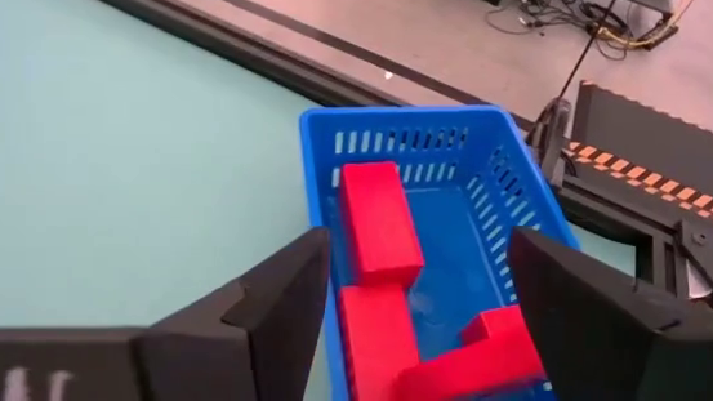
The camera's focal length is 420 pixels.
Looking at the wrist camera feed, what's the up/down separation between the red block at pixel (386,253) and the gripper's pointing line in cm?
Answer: 4.4 down
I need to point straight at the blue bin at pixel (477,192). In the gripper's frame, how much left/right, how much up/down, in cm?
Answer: 4.7 right, 4.2 down
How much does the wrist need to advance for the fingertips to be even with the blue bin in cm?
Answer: 12.8
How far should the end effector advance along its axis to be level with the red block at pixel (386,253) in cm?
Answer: 6.5
